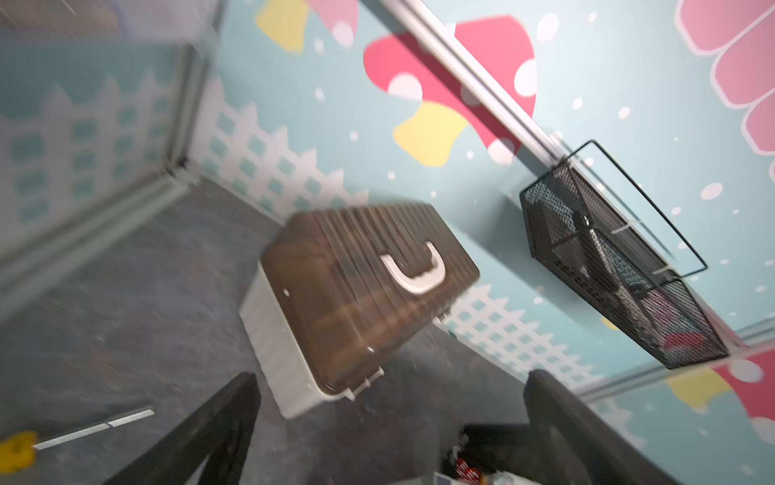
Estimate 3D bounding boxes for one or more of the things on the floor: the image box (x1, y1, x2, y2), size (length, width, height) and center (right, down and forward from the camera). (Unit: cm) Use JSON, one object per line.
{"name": "brown and white toolbox", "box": [240, 203, 479, 419], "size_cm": [28.3, 17.7, 22.0], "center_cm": [-3.6, 8.7, 42.7]}

